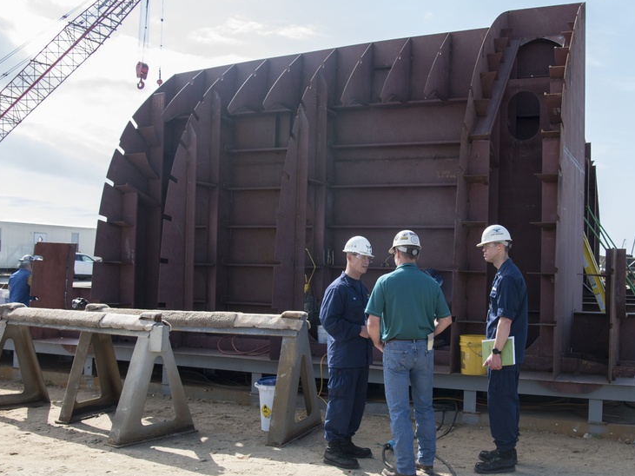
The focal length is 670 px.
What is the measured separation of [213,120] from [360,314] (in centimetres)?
525

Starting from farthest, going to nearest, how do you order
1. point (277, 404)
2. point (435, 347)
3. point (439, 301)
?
point (435, 347) → point (277, 404) → point (439, 301)

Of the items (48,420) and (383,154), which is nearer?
(48,420)

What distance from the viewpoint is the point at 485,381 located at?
6.97 meters

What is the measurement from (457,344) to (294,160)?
10.1ft

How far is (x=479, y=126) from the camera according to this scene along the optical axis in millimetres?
7483

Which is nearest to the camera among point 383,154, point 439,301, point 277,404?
point 439,301

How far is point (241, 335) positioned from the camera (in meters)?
8.86

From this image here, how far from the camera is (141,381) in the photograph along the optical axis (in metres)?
6.48

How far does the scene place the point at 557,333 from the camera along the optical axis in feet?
22.4

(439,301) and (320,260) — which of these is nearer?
(439,301)

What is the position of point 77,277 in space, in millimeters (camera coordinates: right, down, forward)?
(-10810, 1784, 30863)

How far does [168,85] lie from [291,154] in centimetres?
367

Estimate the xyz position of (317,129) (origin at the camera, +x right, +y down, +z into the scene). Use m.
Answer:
(0.00, -1.50, 9.26)

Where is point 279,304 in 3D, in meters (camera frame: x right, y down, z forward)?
(-0.46, 0.81, 8.12)

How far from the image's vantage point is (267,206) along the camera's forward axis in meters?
10.0

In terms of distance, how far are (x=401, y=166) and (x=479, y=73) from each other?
1.83 meters

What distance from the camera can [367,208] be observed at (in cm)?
940

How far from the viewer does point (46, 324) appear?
7.51 m

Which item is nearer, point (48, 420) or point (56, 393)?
point (48, 420)

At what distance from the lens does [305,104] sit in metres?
8.97

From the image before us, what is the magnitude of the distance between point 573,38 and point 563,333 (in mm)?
3632

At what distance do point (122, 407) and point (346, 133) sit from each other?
502cm
